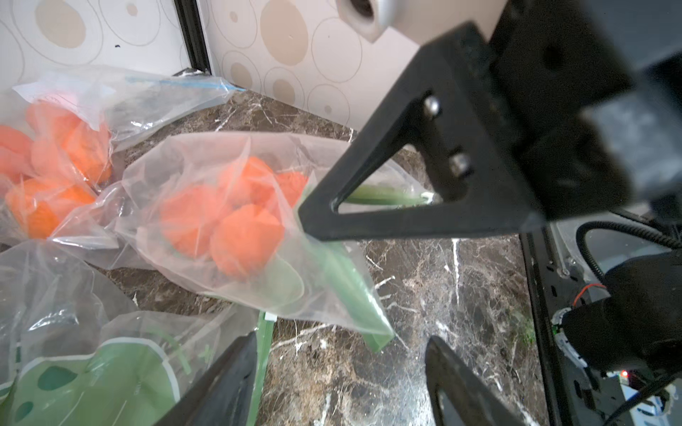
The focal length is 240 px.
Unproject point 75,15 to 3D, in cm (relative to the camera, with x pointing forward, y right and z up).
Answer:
(36.1, -39.9, 28.0)

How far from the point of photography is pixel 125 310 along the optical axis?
9.31 inches

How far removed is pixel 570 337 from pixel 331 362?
28.1 cm

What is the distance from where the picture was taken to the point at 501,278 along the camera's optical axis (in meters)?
0.337

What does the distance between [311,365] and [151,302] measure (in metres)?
0.175

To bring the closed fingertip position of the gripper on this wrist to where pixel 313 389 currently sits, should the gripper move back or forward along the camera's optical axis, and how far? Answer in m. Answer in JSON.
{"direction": "forward", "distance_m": 0.132}

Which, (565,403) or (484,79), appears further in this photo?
(565,403)

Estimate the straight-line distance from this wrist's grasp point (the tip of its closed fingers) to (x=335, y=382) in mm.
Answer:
174

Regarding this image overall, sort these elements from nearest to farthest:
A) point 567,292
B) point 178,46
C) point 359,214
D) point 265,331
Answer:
point 359,214 < point 265,331 < point 567,292 < point 178,46

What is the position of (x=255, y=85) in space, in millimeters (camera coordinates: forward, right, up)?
(576, -199, 286)

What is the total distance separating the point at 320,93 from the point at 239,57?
202 millimetres

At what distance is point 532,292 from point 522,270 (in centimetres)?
3.1

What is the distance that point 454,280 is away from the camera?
323 mm

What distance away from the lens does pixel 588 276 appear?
1.163 ft

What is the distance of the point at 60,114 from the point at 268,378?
0.364 meters

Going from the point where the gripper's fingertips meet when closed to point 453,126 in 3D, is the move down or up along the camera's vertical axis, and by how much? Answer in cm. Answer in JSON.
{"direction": "up", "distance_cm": 7.7}

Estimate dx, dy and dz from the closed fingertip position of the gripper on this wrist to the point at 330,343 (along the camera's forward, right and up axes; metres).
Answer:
(0.158, -0.009, -0.079)

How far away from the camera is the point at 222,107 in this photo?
45.6 cm

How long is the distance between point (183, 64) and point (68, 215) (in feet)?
1.512

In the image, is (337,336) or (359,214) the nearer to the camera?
(359,214)

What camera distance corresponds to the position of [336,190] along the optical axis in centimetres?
9.7

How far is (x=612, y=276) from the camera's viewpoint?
240 millimetres

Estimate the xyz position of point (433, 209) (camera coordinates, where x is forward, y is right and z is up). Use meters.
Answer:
(0.081, 0.032, 0.001)

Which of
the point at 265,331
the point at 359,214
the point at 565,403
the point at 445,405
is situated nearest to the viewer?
the point at 445,405

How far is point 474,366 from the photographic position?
0.865 ft

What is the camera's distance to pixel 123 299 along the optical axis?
243 mm

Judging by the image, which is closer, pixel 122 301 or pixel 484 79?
pixel 484 79
